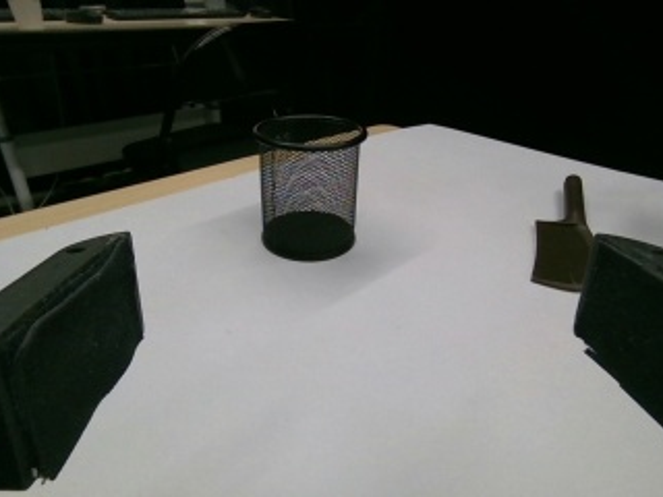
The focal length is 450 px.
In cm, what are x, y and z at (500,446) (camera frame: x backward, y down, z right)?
(-22.6, 10.0, 8.5)

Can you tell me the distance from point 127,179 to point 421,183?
1.788m

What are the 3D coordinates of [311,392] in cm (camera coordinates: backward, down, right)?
(-25.3, 8.1, -1.1)

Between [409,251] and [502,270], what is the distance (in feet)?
0.256

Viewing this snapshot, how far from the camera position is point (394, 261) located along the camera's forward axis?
0.376 metres

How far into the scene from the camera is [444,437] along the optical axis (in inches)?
9.05

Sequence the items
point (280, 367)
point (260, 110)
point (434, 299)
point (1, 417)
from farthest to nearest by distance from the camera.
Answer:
point (260, 110), point (434, 299), point (280, 367), point (1, 417)

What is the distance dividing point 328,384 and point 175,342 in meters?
0.102

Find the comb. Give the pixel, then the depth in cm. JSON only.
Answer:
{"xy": [562, 237], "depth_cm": 40.6}

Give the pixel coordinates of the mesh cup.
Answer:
(307, 187)

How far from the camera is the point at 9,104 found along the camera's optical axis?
1566 millimetres

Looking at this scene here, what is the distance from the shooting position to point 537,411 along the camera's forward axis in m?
0.246

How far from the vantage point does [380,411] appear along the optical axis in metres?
0.243

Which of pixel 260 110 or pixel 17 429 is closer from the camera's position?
pixel 17 429

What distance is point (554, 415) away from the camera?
0.244 metres

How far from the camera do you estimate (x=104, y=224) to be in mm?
418

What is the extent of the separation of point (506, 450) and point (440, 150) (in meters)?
0.484

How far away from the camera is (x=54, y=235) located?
397mm
